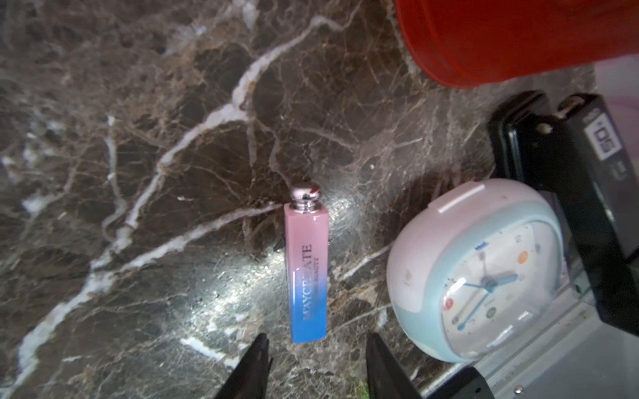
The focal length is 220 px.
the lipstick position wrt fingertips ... Left: 0.006 metres; up: 0.008 metres; forward: 0.022 metres
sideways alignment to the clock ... Right: 0.089 metres
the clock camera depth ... 0.126 metres
